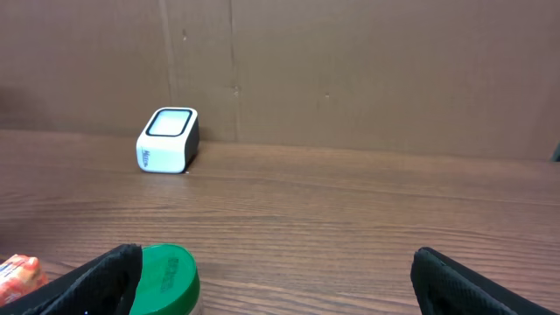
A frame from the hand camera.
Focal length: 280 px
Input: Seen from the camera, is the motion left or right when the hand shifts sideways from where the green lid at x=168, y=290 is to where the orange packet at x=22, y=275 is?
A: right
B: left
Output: B
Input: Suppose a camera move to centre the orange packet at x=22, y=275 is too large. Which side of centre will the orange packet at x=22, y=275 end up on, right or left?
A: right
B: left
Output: A
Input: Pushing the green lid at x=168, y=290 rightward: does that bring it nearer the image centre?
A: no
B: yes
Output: B
